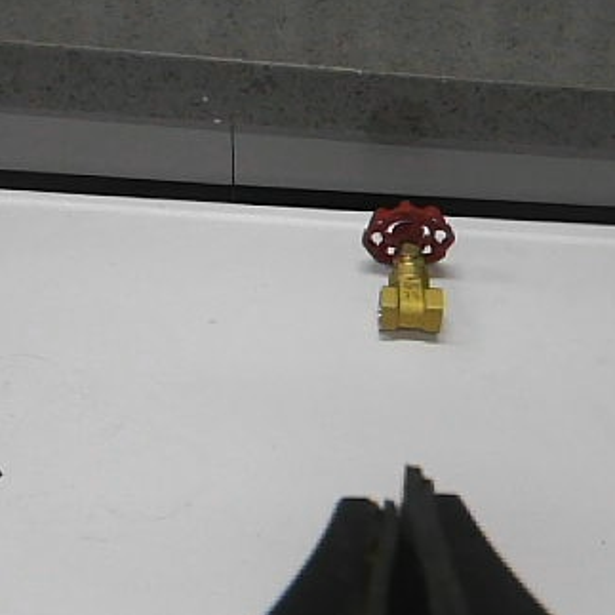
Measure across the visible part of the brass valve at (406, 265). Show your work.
True size ≈ 7.2 cm
Endpoints: (404, 329), (409, 203)
Apparent size = √((409 − 404)² + (329 − 203)²) = 126 px
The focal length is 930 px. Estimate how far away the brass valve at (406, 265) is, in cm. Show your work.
Distance = focal length × true size / apparent size = 930 × 7.2 / 126 = 53.1 cm
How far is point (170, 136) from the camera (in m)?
0.57
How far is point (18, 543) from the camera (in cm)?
38.8
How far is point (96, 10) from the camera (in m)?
0.56
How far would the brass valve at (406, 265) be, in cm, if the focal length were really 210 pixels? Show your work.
Distance = focal length × true size / apparent size = 210 × 7.2 / 126 = 12.0 cm
